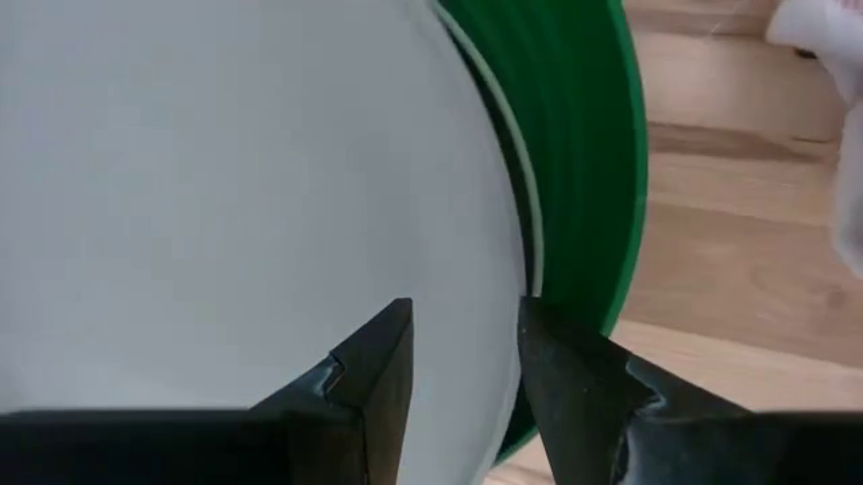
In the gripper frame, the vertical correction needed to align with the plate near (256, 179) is 1.8 cm up.
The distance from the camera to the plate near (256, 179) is 16.8 cm.
